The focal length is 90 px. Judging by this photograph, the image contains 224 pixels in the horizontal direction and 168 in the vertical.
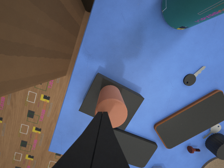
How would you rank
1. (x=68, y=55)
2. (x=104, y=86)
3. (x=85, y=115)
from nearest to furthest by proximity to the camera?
(x=104, y=86)
(x=85, y=115)
(x=68, y=55)

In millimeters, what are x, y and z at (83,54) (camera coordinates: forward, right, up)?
(168, -52, 53)

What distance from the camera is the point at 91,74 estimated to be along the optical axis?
6.96 inches

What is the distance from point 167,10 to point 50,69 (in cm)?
60.6

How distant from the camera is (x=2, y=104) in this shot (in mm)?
858

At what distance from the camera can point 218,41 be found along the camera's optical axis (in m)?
0.17

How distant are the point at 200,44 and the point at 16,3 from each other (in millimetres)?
467

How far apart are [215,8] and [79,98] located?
22.3 cm

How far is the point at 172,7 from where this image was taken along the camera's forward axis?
0.13 metres

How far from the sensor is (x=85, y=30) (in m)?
0.16

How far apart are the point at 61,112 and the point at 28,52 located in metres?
0.33

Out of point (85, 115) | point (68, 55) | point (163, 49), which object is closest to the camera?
point (163, 49)

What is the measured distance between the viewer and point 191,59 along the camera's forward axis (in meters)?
0.18

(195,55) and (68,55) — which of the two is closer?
(195,55)

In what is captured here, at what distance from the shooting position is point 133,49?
0.559ft

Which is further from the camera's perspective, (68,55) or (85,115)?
(68,55)

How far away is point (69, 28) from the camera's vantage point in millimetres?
598

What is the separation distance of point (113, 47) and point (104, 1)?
70 mm

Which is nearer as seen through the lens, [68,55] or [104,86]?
[104,86]

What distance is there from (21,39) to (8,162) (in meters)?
1.43

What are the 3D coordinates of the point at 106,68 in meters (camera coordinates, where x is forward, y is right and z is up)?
(0.176, -0.011, 0.029)

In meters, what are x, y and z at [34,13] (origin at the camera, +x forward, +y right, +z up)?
(0.332, -0.270, 0.245)

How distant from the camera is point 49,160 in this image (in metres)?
1.02
